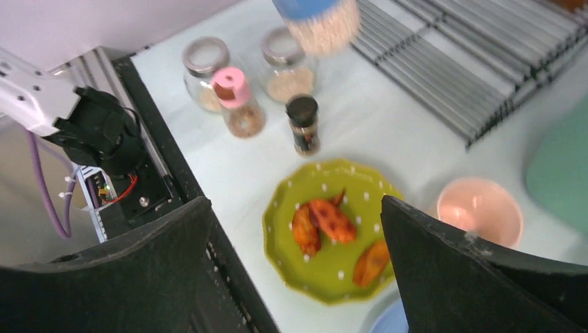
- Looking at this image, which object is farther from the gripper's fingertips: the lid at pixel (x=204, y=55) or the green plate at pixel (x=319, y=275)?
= lid
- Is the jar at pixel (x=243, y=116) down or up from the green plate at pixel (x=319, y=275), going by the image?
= up
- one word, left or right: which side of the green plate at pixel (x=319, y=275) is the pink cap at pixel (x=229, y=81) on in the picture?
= left
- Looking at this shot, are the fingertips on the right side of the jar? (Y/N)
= Y
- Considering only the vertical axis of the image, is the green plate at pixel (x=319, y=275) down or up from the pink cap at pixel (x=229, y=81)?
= down
